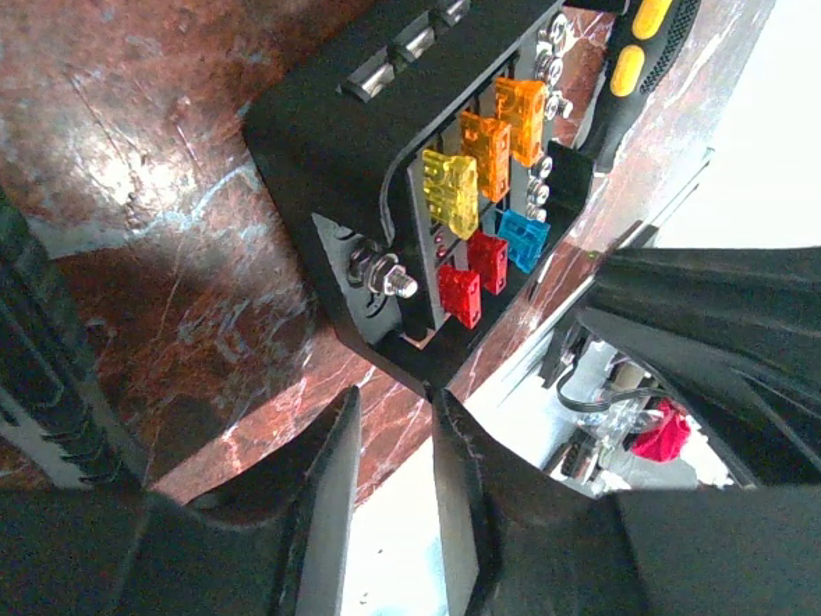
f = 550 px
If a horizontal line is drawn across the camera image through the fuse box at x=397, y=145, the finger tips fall below it.
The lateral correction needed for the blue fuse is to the right.
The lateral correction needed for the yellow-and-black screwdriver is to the right.
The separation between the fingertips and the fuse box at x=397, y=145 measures 0.08 m.
